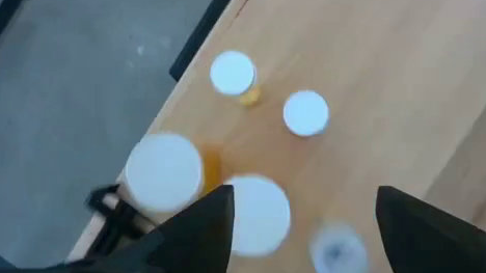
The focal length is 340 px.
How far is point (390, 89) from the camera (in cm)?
25.4
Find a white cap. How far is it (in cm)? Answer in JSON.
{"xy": [163, 165], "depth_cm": 19.3}
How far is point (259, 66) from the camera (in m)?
0.260
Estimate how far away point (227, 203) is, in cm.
9.4
